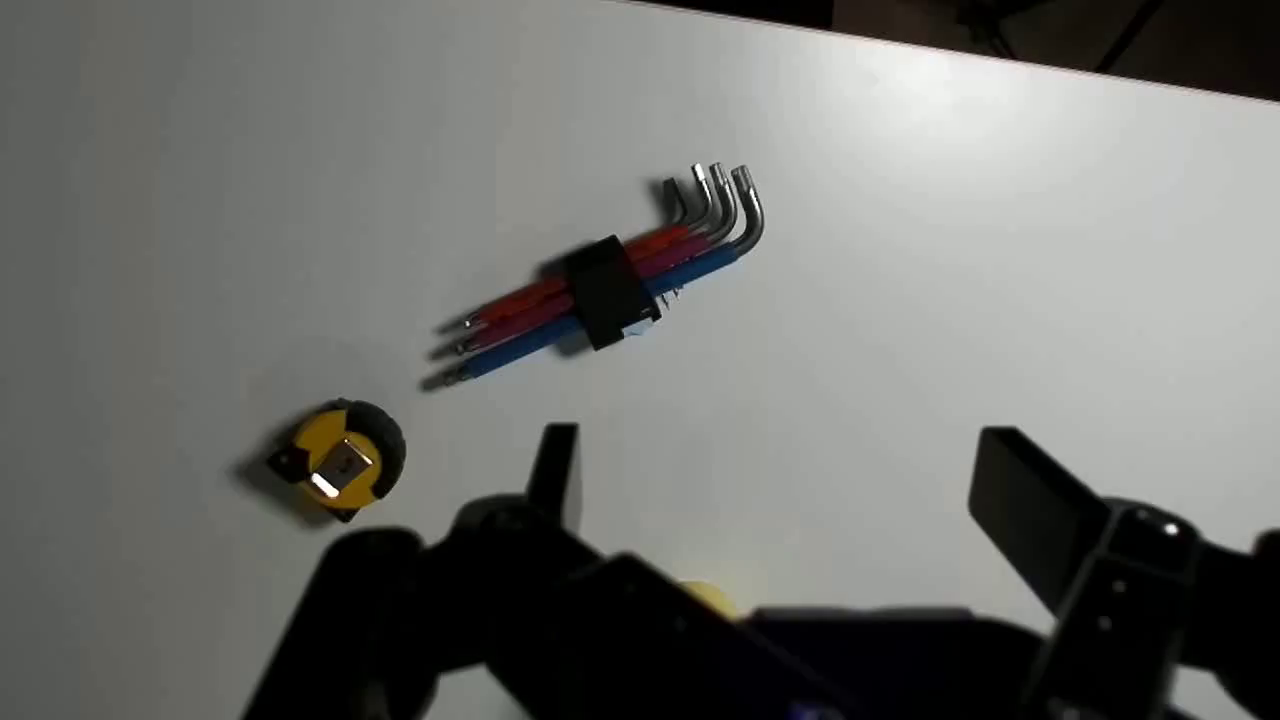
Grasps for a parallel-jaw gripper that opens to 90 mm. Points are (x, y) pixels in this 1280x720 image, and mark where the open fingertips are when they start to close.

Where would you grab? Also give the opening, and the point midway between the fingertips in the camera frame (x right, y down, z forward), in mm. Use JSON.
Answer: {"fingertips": [[572, 234], [645, 344]], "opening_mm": 89, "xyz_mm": [-23, -48, 488]}

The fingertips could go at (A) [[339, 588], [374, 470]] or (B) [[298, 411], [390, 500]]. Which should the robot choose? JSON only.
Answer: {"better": "B", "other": "finger_hits_object"}

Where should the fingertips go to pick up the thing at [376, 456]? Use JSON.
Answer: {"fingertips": [[324, 515], [366, 393]]}

